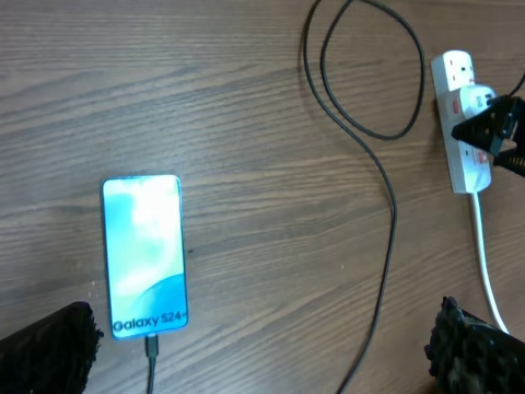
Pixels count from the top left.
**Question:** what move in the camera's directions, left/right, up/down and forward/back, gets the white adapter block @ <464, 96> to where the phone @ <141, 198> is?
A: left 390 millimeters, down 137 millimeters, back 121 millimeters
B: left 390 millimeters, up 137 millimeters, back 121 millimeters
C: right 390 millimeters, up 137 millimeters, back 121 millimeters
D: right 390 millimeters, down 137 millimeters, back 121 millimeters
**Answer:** A

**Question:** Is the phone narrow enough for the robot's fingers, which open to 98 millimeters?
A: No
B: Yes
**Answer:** B

